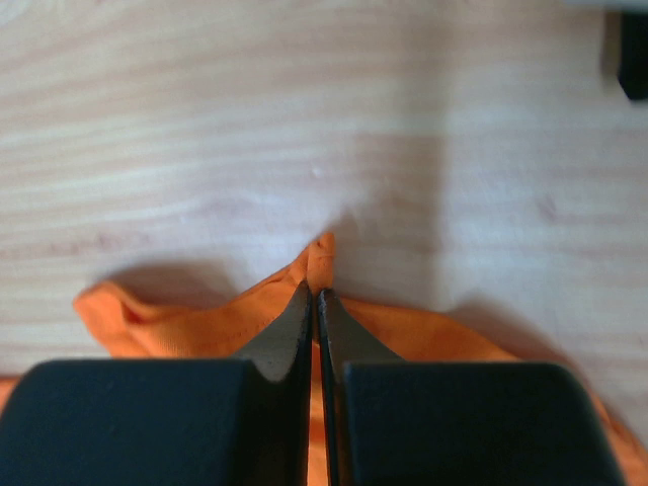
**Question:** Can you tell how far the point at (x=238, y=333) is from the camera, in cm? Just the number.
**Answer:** 16.2

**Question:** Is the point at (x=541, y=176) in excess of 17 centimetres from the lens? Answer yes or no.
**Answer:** no

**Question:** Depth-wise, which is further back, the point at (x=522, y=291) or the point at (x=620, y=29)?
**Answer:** point at (x=522, y=291)

